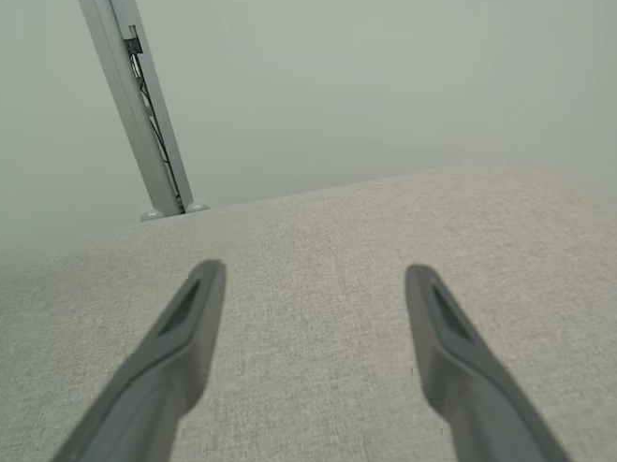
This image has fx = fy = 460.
depth from camera for point (280, 52)
=> 62.1 cm
Estimate depth: point (406, 189).
=> 40.6 cm
quick q: point (38, 347) farther from cam than point (186, 0)? Return a boolean.
=> False
At what distance from the camera does point (192, 10) appear?
=> 58.8 cm
Guess how far point (107, 447) is from the lens.
=> 6.2 cm
What distance is point (460, 271) from the camera at?
=> 28.3 cm
